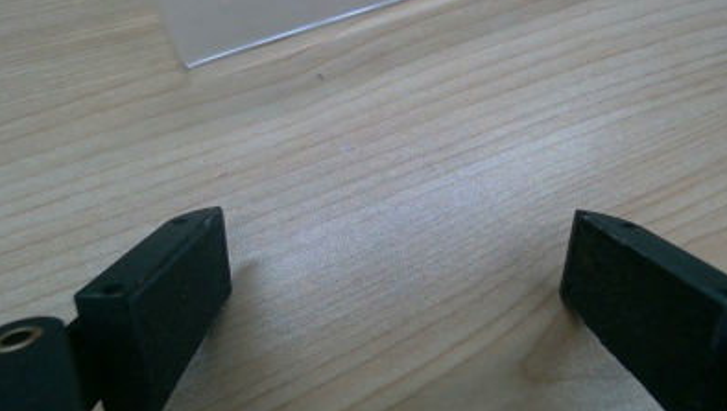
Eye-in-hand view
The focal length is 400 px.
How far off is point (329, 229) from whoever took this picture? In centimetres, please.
Close to 10.9 centimetres.
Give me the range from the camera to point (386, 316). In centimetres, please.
It's about 9.8 centimetres away.
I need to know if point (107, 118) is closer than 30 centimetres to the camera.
yes
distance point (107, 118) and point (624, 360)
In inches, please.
That's roughly 5.9 inches.
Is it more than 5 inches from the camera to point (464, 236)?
no
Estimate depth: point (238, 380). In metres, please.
0.091 metres, roughly.
